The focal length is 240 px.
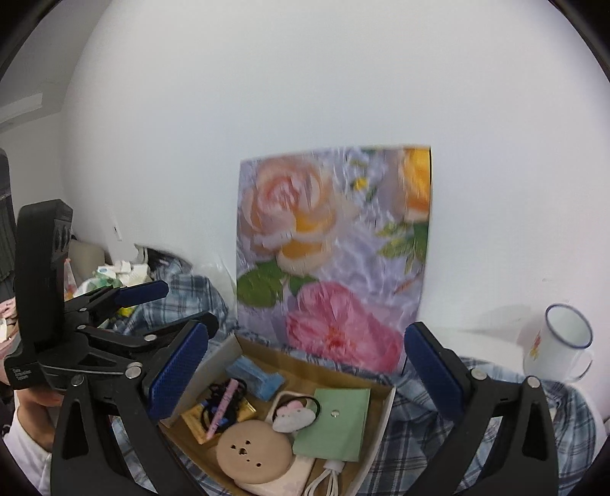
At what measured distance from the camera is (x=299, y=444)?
0.19 meters

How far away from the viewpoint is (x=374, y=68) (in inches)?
9.90

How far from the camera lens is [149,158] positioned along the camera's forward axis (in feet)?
1.74

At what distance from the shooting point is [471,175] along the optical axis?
0.829 ft

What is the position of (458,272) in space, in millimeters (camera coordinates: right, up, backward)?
(241, -29, -309)

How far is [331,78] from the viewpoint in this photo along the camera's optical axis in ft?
0.93

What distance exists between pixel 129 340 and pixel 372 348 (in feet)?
0.93

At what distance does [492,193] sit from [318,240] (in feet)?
0.88

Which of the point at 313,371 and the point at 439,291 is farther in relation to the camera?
the point at 439,291

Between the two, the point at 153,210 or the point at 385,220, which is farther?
the point at 153,210

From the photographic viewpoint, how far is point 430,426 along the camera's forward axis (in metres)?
0.18

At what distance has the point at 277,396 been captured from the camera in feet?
0.84

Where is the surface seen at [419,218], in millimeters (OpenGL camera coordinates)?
(134, 42, -246)

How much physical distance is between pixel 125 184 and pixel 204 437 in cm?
84.6

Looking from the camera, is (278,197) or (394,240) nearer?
(394,240)

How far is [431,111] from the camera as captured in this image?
9.65 inches

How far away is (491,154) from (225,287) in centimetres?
56.8
